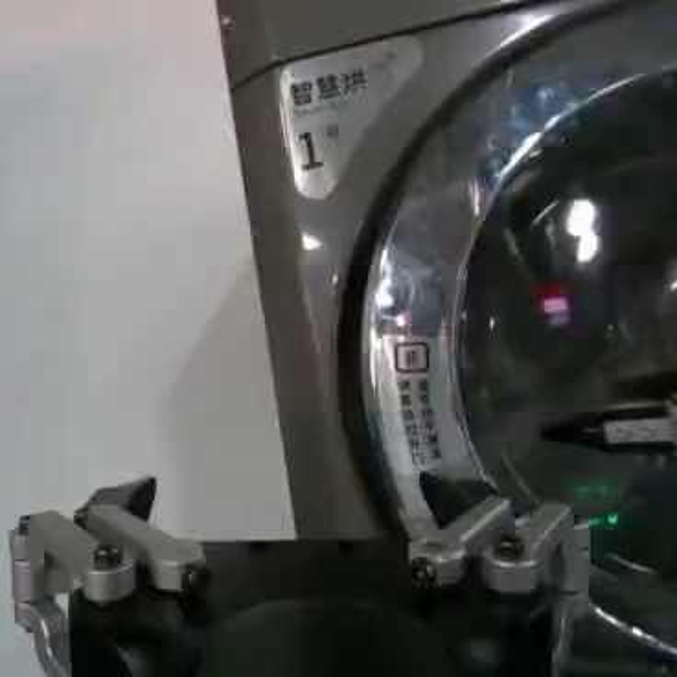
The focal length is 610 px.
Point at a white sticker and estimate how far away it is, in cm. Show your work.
Location: (341, 85)
Endpoints: (288, 66), (370, 123)
Size in the image = √((370 − 288)² + (123 − 66)²) = 100 px
True size ≈ 8.8 cm
Depth = focal length × true size / size in the image = 610 × 8.8 / 100 = 53.7 cm
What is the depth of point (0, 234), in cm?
137.7
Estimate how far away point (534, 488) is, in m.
0.472
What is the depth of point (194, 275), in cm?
131.0
